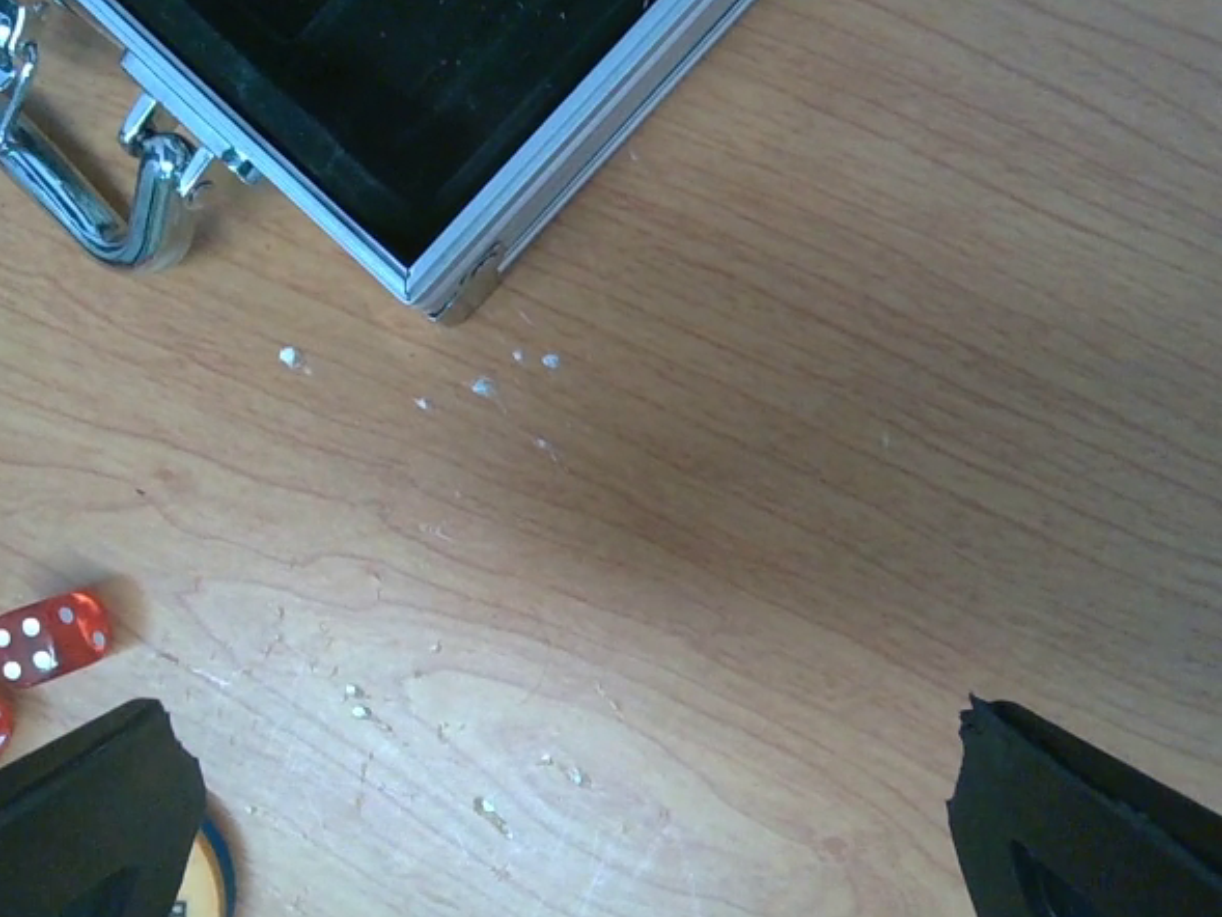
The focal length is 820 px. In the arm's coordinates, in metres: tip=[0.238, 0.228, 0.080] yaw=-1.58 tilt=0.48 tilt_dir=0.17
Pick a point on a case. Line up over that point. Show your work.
Case: at (428, 104)
Where the gripper would land: (605, 630)
Gap right in the picture ~ -0.035 m
Gap up in the picture ~ 0.106 m
Picture right, in the arm's axes = (cos(yaw), sin(yaw)) = (cos(-1.58), sin(-1.58)) = (-0.009, -1.000)
Picture up, in the arm's axes = (-sin(yaw), cos(yaw)) = (1.000, -0.009)
Move = gap right * picture right + gap up * picture up = -0.035 * (-0.009, -1.000) + 0.106 * (1.000, -0.009) = (0.106, 0.034) m
Target = tip + move = (0.238, 0.228) + (0.106, 0.034) = (0.344, 0.262) m
Length of the move = sqrt(0.106**2 + 0.034**2) = 0.111 m
Lined up before the move (within 0.02 m)? 0.111 >= 0.02, so no
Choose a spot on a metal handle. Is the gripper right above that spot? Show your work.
Metal handle: at (148, 241)
Where the gripper would land: (605, 630)
Gap right in the picture ~ -0.088 m
Gap up in the picture ~ 0.076 m
Picture right, in the arm's axes = (cos(yaw), sin(yaw)) = (cos(-1.58), sin(-1.58)) = (-0.009, -1.000)
Picture up, in the arm's axes = (-sin(yaw), cos(yaw)) = (1.000, -0.009)
Move = gap right * picture right + gap up * picture up = -0.088 * (-0.009, -1.000) + 0.076 * (1.000, -0.009) = (0.077, 0.087) m
Target = tip + move = (0.238, 0.228) + (0.077, 0.087) = (0.315, 0.315) m
Length of the move = sqrt(0.077**2 + 0.087**2) = 0.116 m
Lined up (within 0.02 m)? 0.116 >= 0.02, so no
